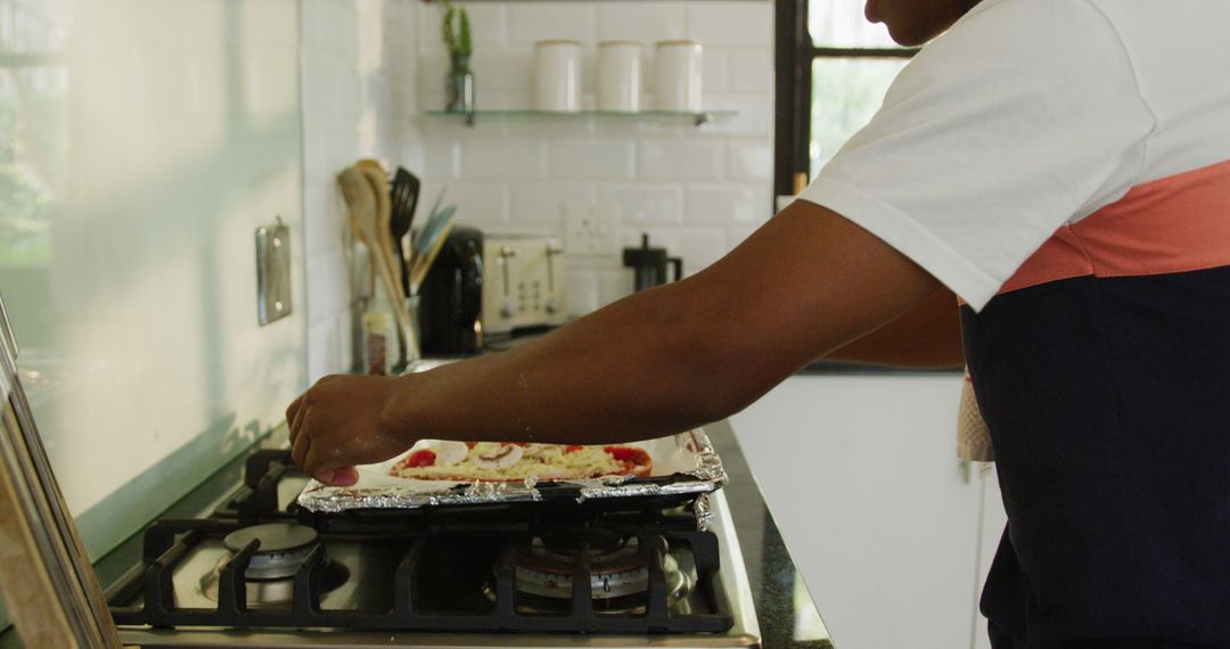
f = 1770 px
In terms of distance from the camera, does the aluminum foil at (395, 492) exceed the wooden spoon at (369, 235)?
no
Let me know how far beyond pixel (174, 31) the light switch plate at (272, 273) sits along the viewing direction. A rough figure will do. Tell me briefly.
It's 0.3 m deeper.
The black spatula or the burner cap at (272, 537), which one's closer? Tell me briefly.
That's the burner cap.
Estimate the camera's range to the uncooked pizza. A rough figure will do. Tell me briefly.
Estimated at 1.7 m.
For pixel (117, 477) and pixel (679, 364), whose distance to the camera is larger? Tell me briefly.
Pixel (117, 477) is the more distant one.
